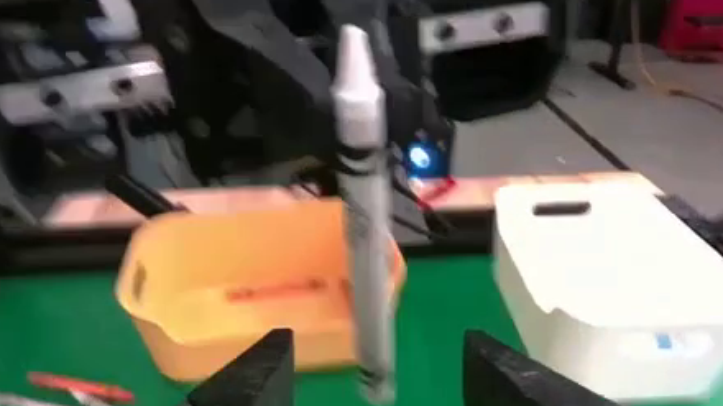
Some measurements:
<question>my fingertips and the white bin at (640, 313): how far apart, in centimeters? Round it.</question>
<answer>The white bin is 29 cm away.</answer>
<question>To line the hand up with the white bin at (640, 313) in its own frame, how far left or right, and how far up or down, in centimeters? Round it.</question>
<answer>Go 18 cm to the right and 9 cm down.</answer>
